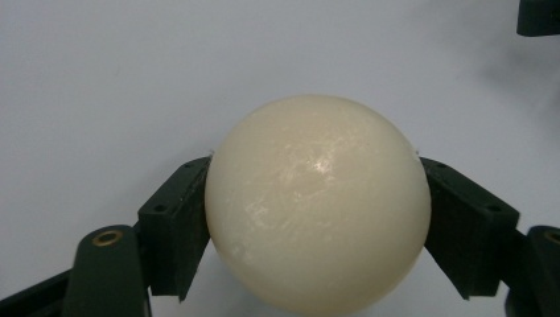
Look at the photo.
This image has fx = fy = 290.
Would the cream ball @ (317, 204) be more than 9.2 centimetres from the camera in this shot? No.
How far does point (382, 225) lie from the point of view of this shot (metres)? Close to 0.069 metres.
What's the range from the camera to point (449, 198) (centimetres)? Its depth is about 7.7 centimetres.
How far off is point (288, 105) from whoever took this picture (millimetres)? Estimated at 85 millimetres.
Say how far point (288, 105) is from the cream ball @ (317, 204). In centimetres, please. I'd say 3.2 centimetres.
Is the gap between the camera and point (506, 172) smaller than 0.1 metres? No.
